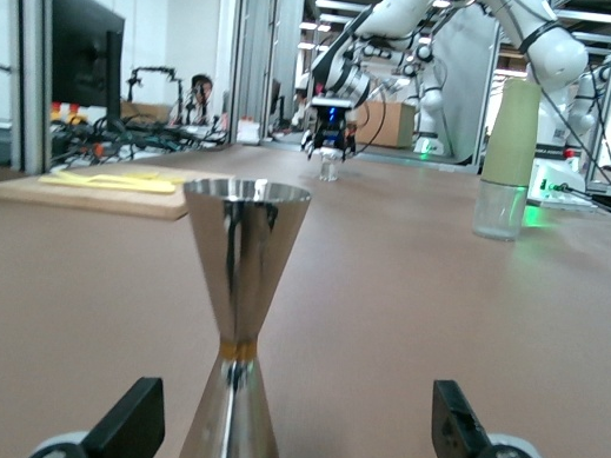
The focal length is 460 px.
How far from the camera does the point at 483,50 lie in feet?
8.357

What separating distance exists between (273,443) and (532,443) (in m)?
0.128

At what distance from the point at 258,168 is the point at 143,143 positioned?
0.428 meters

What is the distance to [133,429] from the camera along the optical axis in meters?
0.131

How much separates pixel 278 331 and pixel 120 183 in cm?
44.3

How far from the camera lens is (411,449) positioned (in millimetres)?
209

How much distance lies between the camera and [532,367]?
29.5cm

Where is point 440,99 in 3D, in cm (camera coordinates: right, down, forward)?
(90.0, -86.1, 295.6)

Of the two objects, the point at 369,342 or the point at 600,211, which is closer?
the point at 369,342

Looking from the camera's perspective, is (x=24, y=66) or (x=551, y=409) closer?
(x=551, y=409)

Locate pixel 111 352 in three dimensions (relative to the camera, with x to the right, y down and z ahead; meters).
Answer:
(-0.110, 0.070, 0.266)

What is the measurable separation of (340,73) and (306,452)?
3.538 ft

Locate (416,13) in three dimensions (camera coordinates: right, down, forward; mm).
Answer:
(276, -538, 1104)

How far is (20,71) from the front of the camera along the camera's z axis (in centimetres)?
68.1

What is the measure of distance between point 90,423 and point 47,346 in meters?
0.079

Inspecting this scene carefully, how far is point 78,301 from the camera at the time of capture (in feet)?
1.066

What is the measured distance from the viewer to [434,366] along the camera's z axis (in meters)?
0.285

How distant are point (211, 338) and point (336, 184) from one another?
32.31 inches

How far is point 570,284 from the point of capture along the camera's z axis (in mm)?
485

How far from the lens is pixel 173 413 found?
0.723 ft

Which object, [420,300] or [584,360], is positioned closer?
[584,360]

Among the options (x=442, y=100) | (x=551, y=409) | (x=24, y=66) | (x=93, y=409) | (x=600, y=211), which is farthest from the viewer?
(x=442, y=100)

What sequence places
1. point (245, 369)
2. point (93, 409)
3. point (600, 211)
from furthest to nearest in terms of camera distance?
point (600, 211) → point (93, 409) → point (245, 369)
